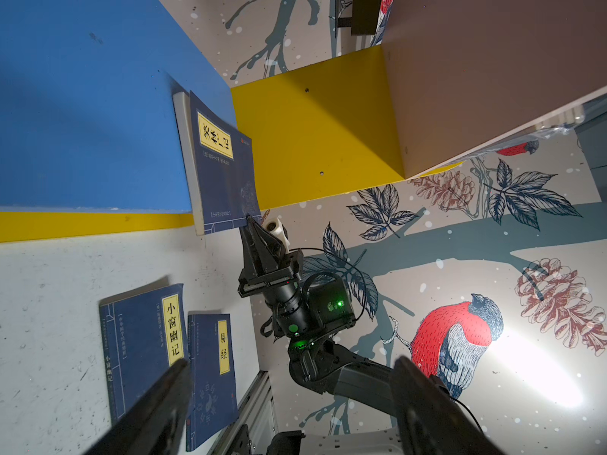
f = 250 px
distance camera to the spot at column 533, row 369 ... 686 millimeters
distance camera to the spot at column 345, row 360 ... 418 millimeters
distance camera to the spot at column 459, row 199 ... 729 millimeters
